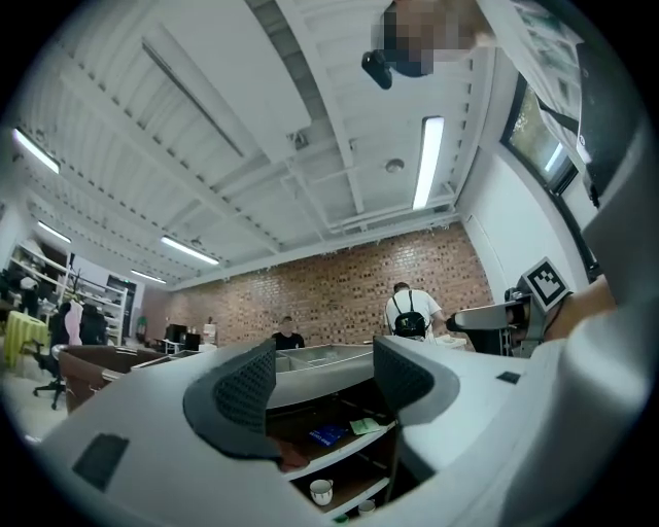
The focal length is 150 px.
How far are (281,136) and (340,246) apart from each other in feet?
6.540

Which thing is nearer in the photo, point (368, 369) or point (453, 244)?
point (368, 369)

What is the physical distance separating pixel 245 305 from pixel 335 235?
94.14 inches

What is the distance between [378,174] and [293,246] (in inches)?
82.19

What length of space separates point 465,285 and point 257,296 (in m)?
3.757

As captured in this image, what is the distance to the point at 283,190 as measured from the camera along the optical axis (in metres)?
2.023

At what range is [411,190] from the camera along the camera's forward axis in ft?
7.187

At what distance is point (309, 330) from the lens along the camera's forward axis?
7.957ft

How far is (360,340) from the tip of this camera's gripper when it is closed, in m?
2.344

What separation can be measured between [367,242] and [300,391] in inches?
102.55

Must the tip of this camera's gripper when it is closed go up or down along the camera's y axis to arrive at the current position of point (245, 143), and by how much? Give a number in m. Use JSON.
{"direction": "up", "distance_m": 1.106}

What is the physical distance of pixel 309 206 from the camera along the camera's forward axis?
2.340m

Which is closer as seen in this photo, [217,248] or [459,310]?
[459,310]

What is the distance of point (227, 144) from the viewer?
4.153 feet

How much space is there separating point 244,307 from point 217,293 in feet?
3.719

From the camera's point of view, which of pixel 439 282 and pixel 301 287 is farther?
pixel 301 287

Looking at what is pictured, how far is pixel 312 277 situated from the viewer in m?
2.784

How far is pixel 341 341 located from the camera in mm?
2205

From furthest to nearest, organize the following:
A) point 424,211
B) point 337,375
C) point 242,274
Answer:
point 242,274, point 424,211, point 337,375

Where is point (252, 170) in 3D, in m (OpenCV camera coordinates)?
(-0.930, -1.132, 1.645)

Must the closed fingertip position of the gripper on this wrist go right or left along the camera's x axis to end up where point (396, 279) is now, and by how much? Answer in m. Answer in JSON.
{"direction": "right", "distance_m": 1.066}

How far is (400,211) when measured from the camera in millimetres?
2294

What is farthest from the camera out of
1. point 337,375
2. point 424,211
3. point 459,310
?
point 424,211

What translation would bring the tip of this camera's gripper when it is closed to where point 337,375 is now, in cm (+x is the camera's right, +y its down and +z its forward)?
(1.6, 25.7, 25.9)

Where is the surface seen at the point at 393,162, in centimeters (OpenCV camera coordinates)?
(67.3, -102.8, 136.7)

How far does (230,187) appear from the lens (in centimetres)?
180.7

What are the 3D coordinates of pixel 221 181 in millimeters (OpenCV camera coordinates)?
(-1405, -1065, 1686)
